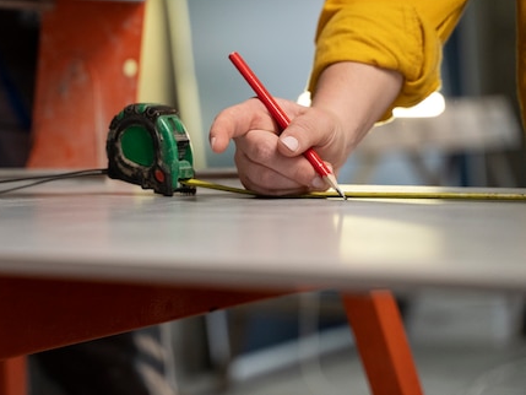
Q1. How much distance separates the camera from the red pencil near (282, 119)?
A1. 1064 mm

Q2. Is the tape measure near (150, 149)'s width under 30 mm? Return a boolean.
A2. False

